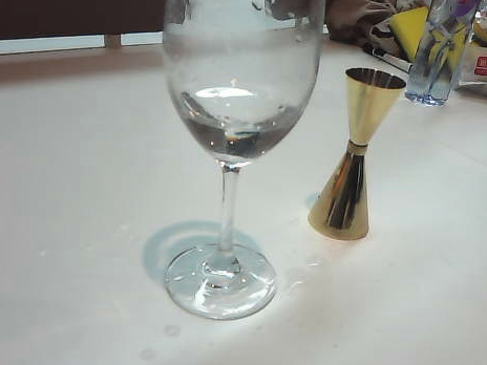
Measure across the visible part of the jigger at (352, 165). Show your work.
Actual span ~ 13.2 cm
Edges: (334, 238), (376, 70)
Apparent span = sqrt((376 - 334)**2 + (238 - 70)**2) = 173 px
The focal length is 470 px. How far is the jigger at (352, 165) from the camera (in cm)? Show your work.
Depth = focal length * actual span / apparent span = 470 * 13.2 / 173 = 35.9 cm
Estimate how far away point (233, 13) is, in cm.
20.3
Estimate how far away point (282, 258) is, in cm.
35.1
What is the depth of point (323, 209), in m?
0.386
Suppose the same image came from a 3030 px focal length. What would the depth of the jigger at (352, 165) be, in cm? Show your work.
Depth = focal length * actual span / apparent span = 3030 * 13.2 / 173 = 231.2 cm
